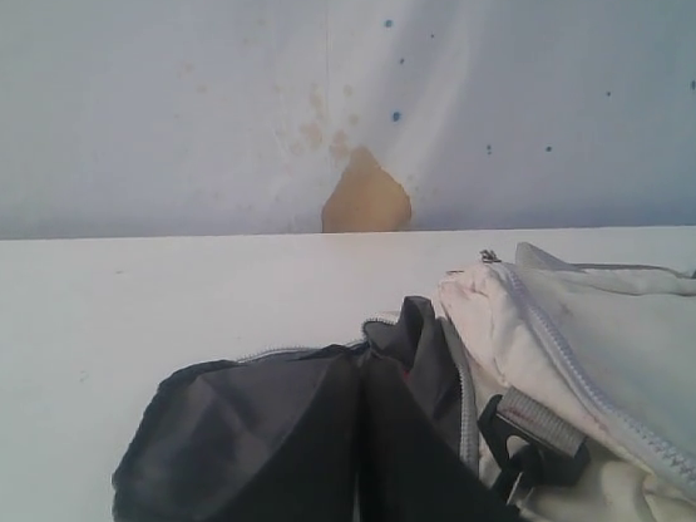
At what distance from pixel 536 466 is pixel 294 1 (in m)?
0.541

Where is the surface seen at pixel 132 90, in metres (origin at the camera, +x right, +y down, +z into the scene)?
(-0.248, -0.196, 0.709)

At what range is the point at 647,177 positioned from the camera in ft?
2.523

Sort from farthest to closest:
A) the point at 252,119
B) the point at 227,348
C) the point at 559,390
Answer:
the point at 252,119, the point at 227,348, the point at 559,390

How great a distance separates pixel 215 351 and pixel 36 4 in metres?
0.432

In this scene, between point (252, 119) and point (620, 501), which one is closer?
point (620, 501)

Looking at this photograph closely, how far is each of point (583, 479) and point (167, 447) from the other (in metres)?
0.262

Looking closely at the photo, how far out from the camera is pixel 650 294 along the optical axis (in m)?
0.398

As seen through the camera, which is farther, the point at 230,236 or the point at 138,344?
the point at 230,236

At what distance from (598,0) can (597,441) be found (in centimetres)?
55.3

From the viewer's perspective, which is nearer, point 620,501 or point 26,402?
point 620,501

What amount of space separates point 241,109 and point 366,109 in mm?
148

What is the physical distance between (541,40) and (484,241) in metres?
0.235

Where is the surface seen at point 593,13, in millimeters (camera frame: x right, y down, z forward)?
(269, -271, 669)

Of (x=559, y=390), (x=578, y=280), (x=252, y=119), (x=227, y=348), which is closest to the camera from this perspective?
(x=559, y=390)

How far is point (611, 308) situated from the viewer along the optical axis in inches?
14.75

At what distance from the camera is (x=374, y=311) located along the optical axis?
0.589m

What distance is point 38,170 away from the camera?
758mm

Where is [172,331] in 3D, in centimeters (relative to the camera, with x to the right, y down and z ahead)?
(-15.9, 6.4, 56.5)

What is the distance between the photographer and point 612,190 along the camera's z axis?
0.778 meters

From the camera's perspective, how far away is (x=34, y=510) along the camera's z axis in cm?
38.5

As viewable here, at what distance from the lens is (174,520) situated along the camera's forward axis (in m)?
0.368

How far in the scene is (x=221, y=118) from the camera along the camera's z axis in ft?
2.386
